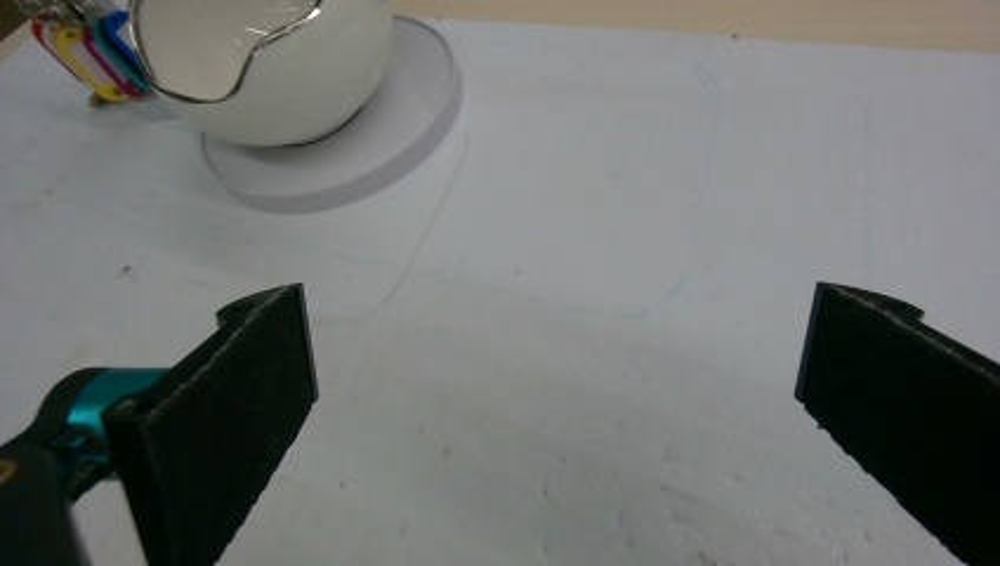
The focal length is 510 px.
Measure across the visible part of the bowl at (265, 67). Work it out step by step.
Physical span ≈ 12.1 cm
Edge pixels: (147, 73), (383, 73)
Apparent span = 383 − 147 = 236 px
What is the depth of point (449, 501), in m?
0.197
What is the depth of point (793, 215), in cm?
23.7
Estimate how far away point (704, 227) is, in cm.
24.1
